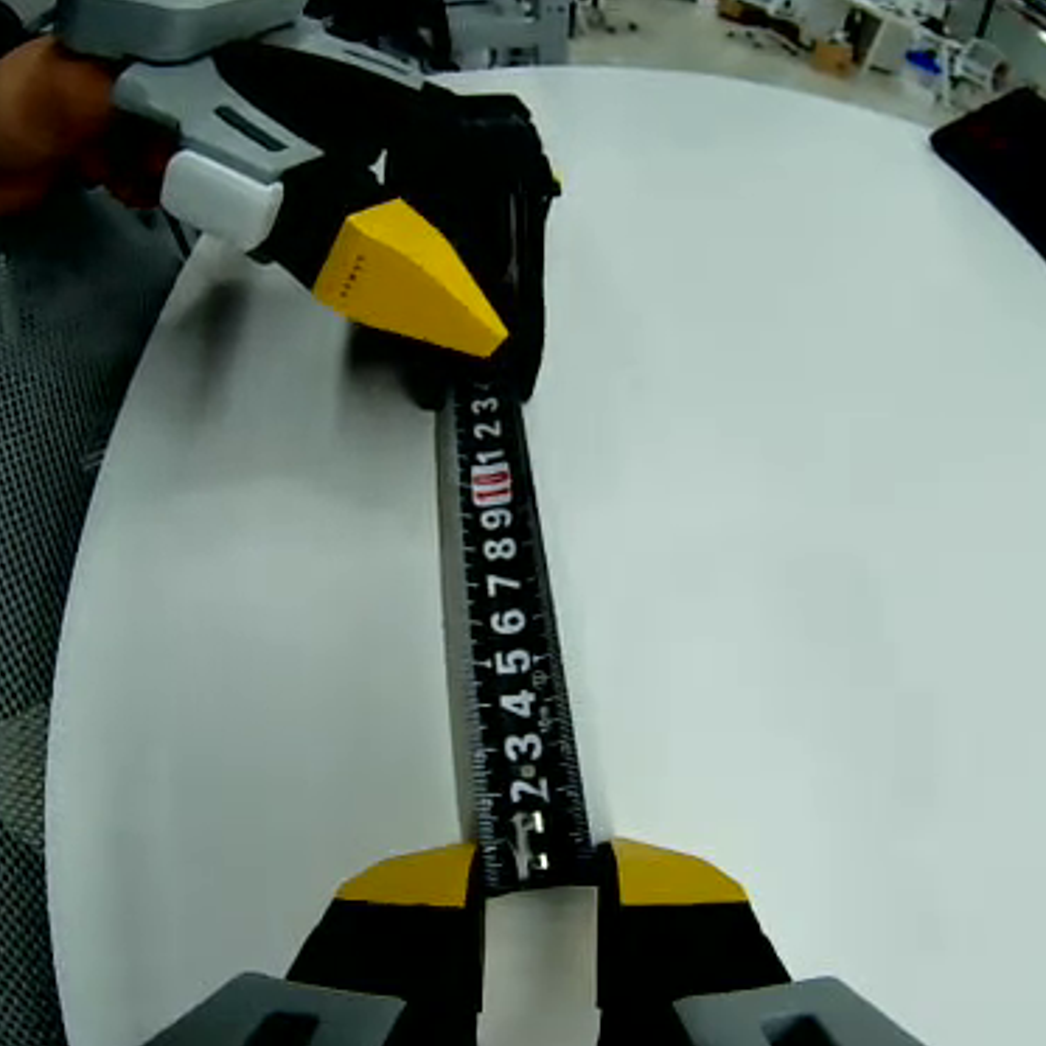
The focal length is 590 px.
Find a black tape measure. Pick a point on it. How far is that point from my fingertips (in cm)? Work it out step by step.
Where the fingertips would meet: at (558, 820), depth ≈ 12.5 cm
Black tape measure: at (531, 823), depth ≈ 10.9 cm
Ahead = object depth - fingertip depth = 10.9 - 12.5 = -1.6 cm
Right of the fingertips ≈ -0.6 cm
Down from the fingertips ≈ -0.8 cm
Total distance = √(ahead² + right² + down²) = √((-1.6)² + (-0.6)² + (-0.8)²) = 1.9 cm
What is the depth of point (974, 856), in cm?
12.0
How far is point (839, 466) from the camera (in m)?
0.180
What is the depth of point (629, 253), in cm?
23.0
